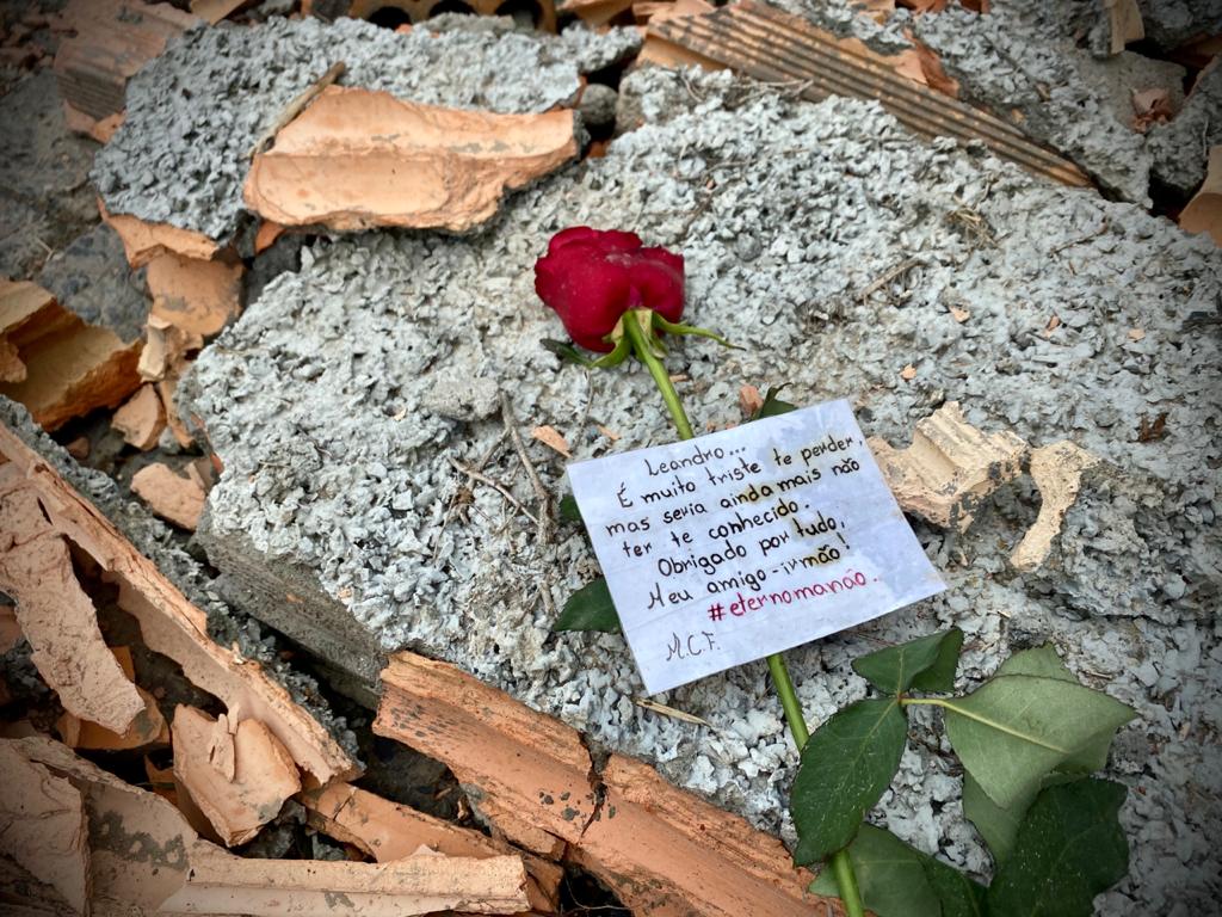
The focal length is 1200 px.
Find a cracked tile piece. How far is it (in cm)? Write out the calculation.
Position in the image: (402, 161)
Endpoints: (248, 176), (575, 147)
Apparent size = √((575 - 248)² + (176 - 147)²) = 328 px
Actual size ≈ 15.0 cm
Depth = focal length × actual size / apparent size = 1200 × 15.0 / 328 = 54.9 cm
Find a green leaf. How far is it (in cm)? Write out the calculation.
Position in the image: (1026, 731)
Endpoints: (956, 749), (1127, 707)
Apparent size = √((1127 - 956)² + (749 - 707)²) = 176 px
Actual size ≈ 5.6 cm
Depth = focal length × actual size / apparent size = 1200 × 5.6 / 176 = 38.2 cm
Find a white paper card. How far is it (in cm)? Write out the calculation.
Position in the image: (748, 541)
Endpoints: (602, 562), (906, 522)
Apparent size = √((906 - 602)² + (562 - 522)²) = 307 px
Actual size ≈ 11.0 cm
Depth = focal length × actual size / apparent size = 1200 × 11.0 / 307 = 43.0 cm
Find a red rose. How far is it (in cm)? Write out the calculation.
Position in the image: (606, 282)
Endpoints: (536, 281), (682, 283)
Apparent size = √((682 - 536)² + (283 - 281)²) = 146 px
Actual size ≈ 5.8 cm
Depth = focal length × actual size / apparent size = 1200 × 5.8 / 146 = 47.7 cm
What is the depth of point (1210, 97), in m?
0.536
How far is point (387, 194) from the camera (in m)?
0.538
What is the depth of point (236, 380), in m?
0.503
